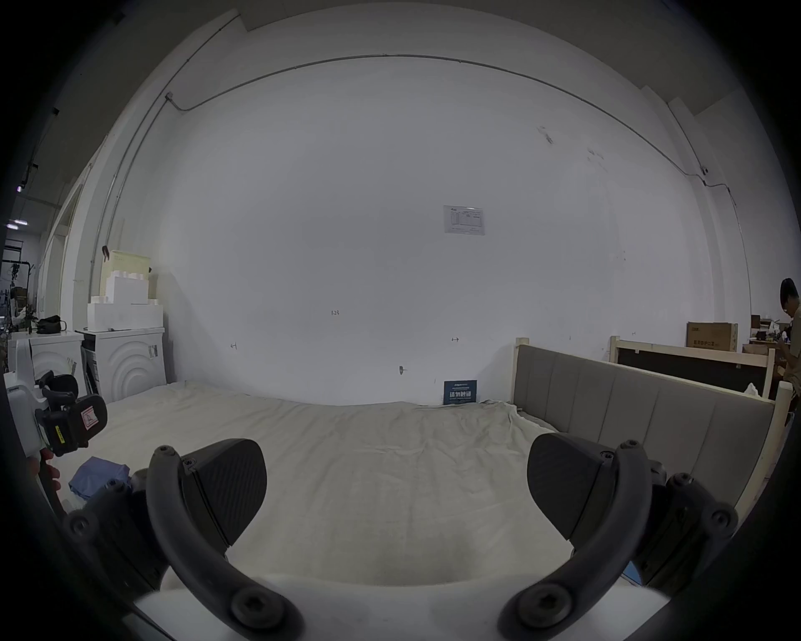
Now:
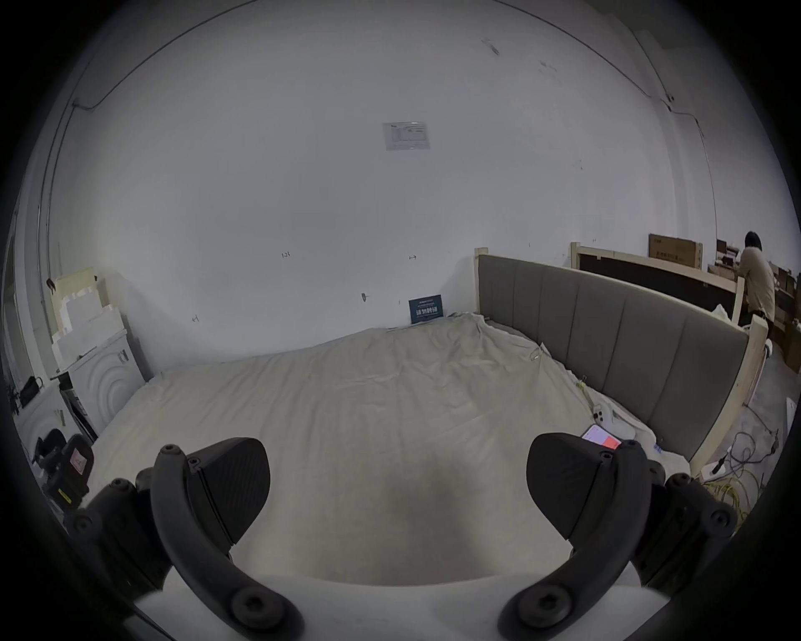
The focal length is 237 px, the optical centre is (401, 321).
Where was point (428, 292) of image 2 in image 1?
[464, 376]
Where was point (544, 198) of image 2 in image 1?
[587, 290]
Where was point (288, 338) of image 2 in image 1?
[318, 391]
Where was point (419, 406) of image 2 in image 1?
[436, 485]
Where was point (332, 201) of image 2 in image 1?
[387, 273]
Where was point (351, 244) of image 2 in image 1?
[398, 316]
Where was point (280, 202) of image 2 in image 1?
[340, 263]
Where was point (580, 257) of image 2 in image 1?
[618, 351]
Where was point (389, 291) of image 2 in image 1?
[425, 369]
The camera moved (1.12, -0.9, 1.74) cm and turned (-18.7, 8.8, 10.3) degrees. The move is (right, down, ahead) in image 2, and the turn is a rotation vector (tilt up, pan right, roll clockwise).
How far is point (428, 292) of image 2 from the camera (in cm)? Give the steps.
Same point in image 1: (464, 376)
Lens distortion: small
Without the rotation = (464, 376) rotated by (18.7, -8.8, -10.3) degrees = (427, 289)
Shift in y = 289 - 292 = -3 px, too small to triangulate
Depth by eye ≈ 123.3 cm
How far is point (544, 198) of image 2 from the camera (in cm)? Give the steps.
Same point in image 1: (587, 290)
Lens distortion: too large to triangulate
Depth by eye ≈ 117.9 cm
